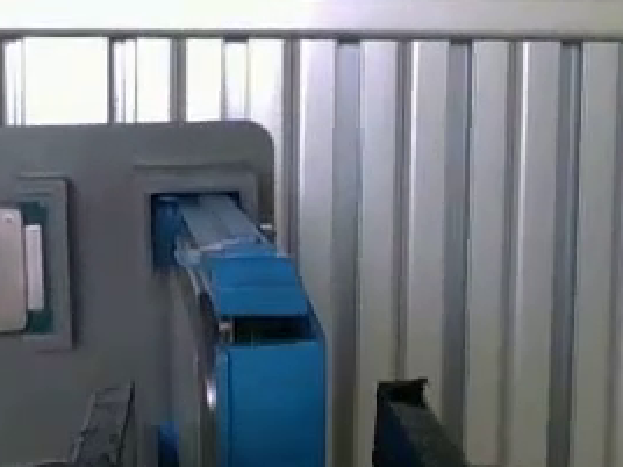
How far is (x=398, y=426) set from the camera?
13.4 centimetres

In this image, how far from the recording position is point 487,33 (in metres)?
0.33

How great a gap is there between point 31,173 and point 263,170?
0.266 feet

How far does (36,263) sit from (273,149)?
0.298ft

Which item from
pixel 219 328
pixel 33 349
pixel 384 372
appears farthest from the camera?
pixel 384 372

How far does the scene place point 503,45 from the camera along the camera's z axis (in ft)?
1.09

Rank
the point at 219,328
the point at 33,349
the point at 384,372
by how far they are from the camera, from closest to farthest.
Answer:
the point at 219,328
the point at 33,349
the point at 384,372

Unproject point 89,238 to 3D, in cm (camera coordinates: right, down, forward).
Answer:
(-7.7, 0.2, 31.2)

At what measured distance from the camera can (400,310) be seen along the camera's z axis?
344mm

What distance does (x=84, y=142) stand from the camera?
307mm

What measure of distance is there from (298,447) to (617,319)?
8.44 inches

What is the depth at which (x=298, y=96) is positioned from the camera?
324 mm

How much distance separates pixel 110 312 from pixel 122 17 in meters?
0.10

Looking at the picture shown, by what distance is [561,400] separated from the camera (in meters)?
0.36

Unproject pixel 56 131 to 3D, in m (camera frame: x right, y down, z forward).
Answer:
(-0.088, -0.035, 0.305)

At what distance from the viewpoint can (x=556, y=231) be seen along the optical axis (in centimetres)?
34.9

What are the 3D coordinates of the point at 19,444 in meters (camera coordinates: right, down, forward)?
(-0.103, 0.075, 0.320)

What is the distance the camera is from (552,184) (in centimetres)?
34.3

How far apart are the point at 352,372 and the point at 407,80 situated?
0.11 m

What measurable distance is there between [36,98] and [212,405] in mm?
175

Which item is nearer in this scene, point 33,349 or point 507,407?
point 33,349

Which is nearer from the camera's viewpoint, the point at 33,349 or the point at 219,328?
the point at 219,328
